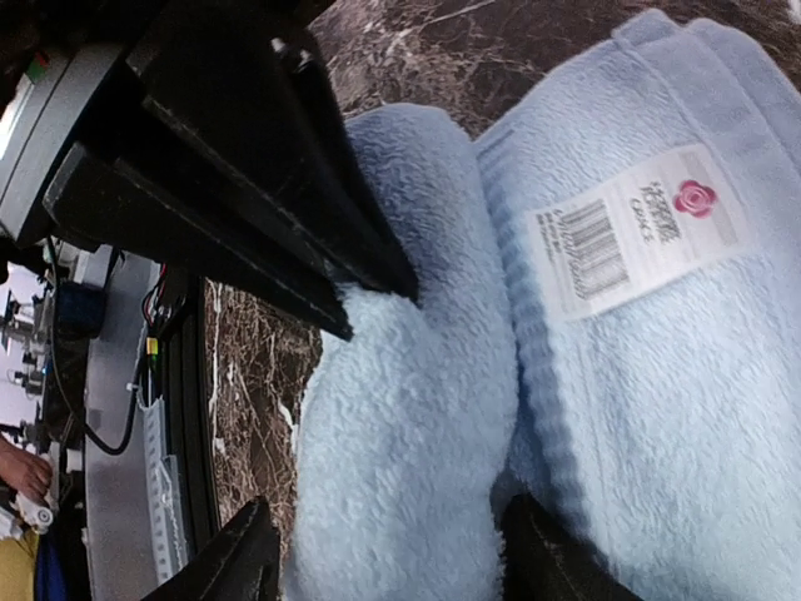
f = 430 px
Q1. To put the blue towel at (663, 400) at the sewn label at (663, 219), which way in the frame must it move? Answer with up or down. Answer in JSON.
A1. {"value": "up"}

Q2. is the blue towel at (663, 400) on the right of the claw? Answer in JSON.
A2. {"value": true}

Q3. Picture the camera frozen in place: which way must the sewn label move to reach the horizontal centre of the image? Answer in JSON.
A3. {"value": "left"}

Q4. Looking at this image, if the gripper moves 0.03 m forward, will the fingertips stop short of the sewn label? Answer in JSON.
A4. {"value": false}

